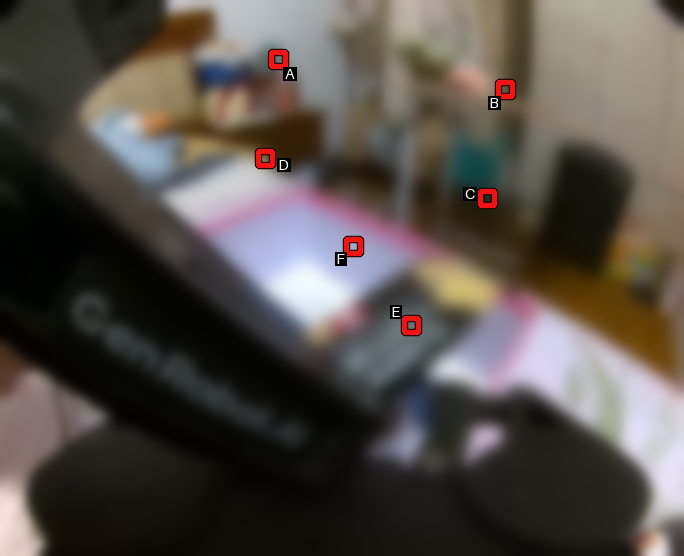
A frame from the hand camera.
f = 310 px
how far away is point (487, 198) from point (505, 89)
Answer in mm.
611
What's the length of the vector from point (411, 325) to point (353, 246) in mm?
255
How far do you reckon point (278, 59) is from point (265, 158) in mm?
575
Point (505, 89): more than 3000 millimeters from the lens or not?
No
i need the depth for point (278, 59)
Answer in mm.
1104
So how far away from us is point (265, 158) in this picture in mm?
1021
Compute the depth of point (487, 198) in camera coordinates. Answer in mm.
1333
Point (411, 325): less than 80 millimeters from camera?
No
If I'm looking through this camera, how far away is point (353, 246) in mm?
394
